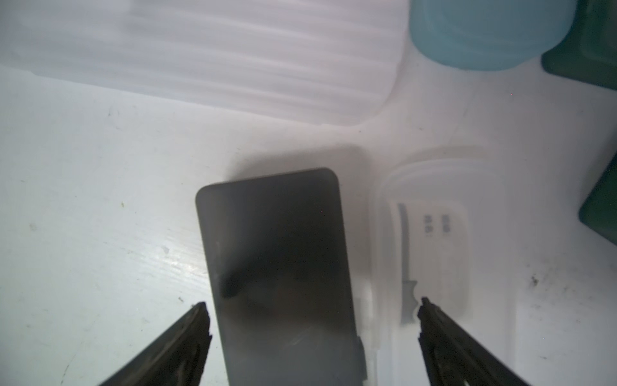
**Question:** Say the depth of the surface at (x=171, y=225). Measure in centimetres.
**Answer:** 12.7

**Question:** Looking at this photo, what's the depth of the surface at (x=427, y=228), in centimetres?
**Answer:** 13.0

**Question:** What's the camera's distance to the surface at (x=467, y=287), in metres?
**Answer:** 0.133

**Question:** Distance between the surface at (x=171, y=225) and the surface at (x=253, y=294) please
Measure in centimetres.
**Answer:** 6.5

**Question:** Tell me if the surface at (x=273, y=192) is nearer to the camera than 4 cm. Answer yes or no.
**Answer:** No.

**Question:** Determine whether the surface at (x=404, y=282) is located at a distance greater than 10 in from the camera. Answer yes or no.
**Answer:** No.

